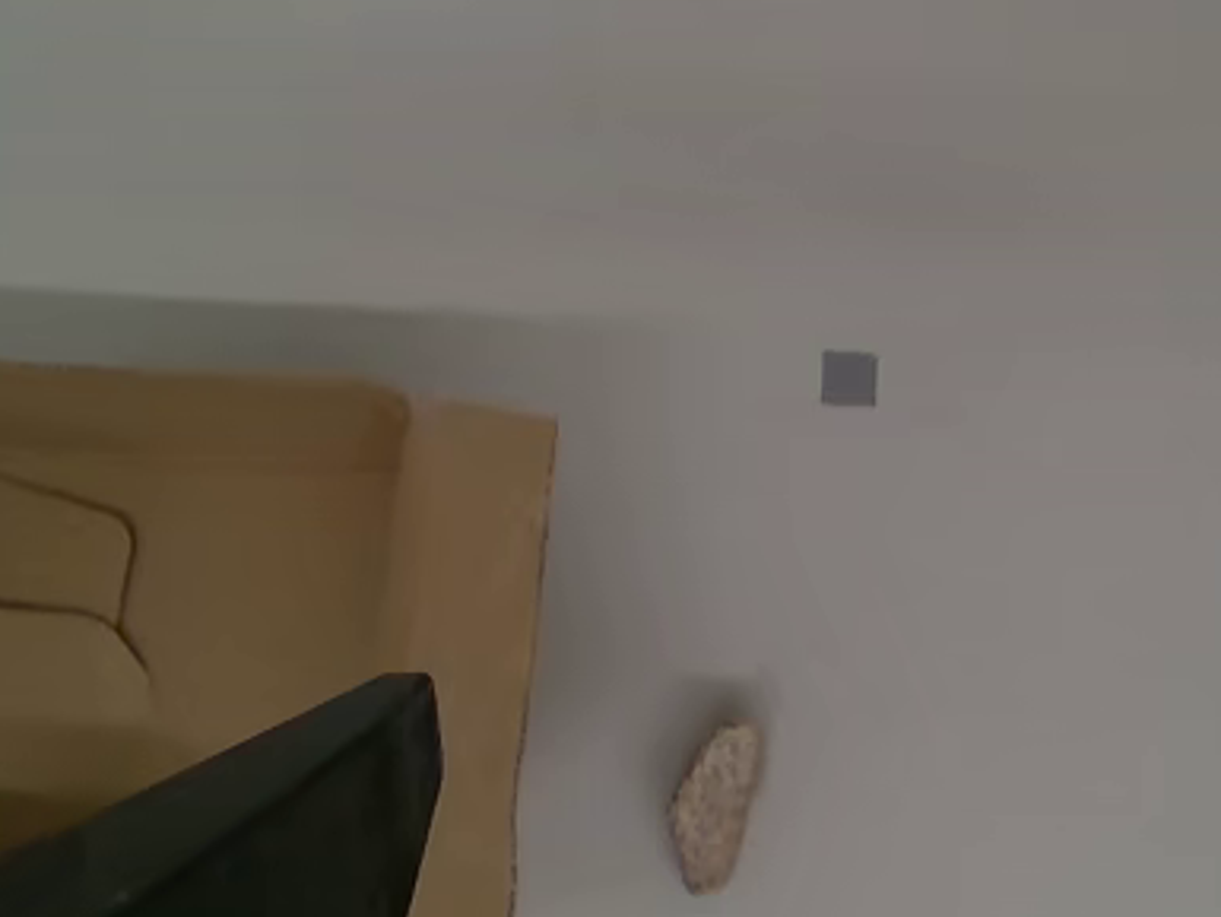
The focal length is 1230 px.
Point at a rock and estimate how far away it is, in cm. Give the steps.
Position in the image: (711, 801)
Opposite edges: (688, 888), (734, 723)
Apparent span = √((734 − 688)² + (888 − 723)²) = 171 px
Real span ≈ 6.6 cm
Distance = focal length × real span / apparent span = 1230 × 6.6 / 171 = 47.5 cm
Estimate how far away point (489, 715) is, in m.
0.356
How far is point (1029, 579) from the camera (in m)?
0.527
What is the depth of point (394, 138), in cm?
57.4
